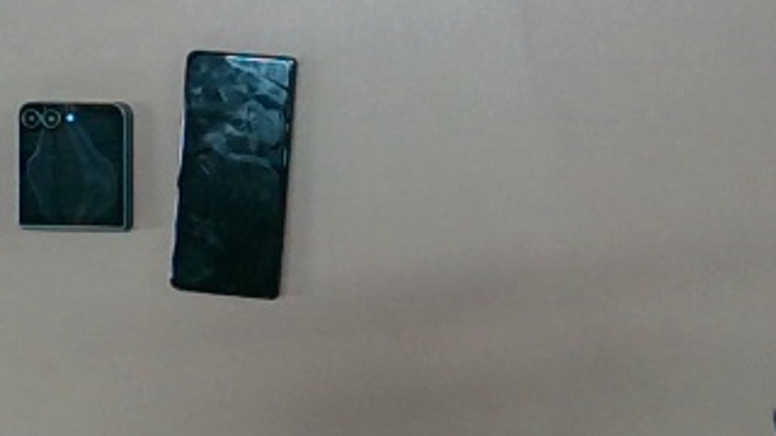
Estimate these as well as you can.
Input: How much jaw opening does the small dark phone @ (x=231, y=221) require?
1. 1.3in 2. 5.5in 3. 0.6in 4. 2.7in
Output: 4
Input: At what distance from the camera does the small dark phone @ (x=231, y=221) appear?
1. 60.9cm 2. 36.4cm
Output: 1
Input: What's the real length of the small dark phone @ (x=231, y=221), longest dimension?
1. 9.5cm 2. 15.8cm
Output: 2
